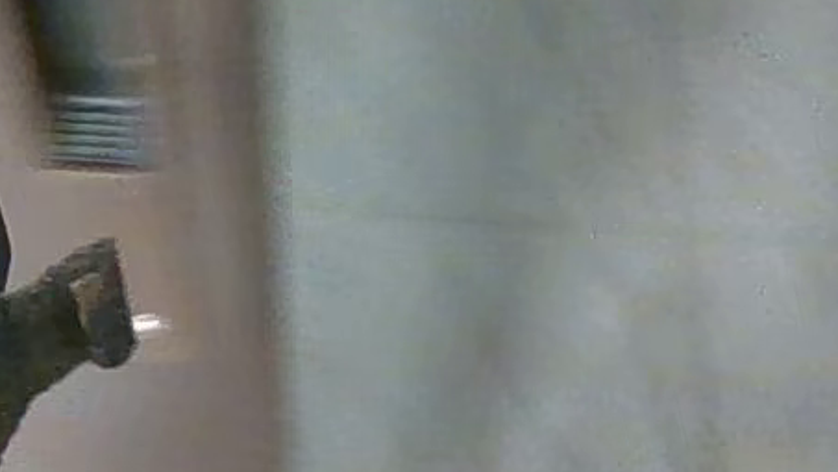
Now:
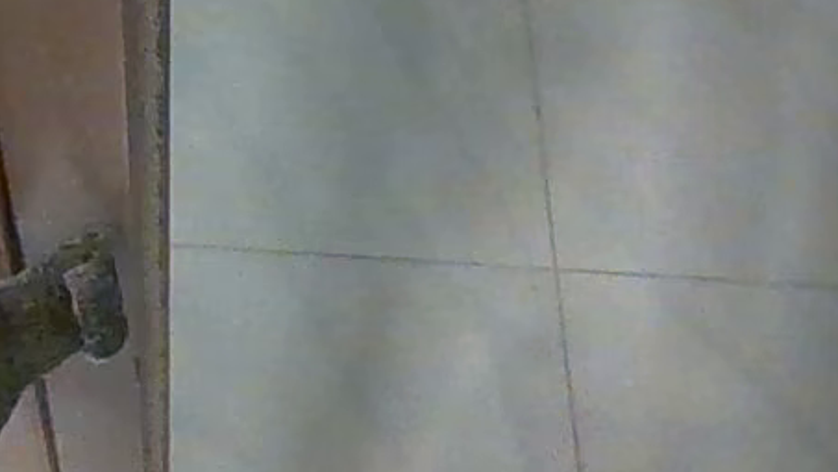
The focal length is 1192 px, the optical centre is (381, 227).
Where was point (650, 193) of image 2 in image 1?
[786, 156]
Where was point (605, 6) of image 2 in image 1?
out of view
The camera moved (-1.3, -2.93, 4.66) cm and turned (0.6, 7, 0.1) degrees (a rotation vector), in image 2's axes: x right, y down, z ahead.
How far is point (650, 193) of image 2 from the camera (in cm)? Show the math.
In image 1: (786, 156)
Lens distortion: small
Corrected for the turn = (786, 156) rotated by (-0.6, -7, -0.1) degrees = (629, 170)
Disparity in y = 170 − 193 = -23 px
Pixels from centre = 170 − 227 = -57 px
Depth = (focal length × move down − pixels from centre × move ahead) ÷ disparity = (1192 × (-2.93) − (-57) × 4.66) ÷ (-23) = (-3492.56 − (-265.62)) ÷ (-23) = -3226.94 ÷ (-23) = 140.3 cm
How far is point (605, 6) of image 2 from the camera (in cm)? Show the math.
In image 1: out of view, so can't triangulate
Estimated depth ≈ 155.5 cm
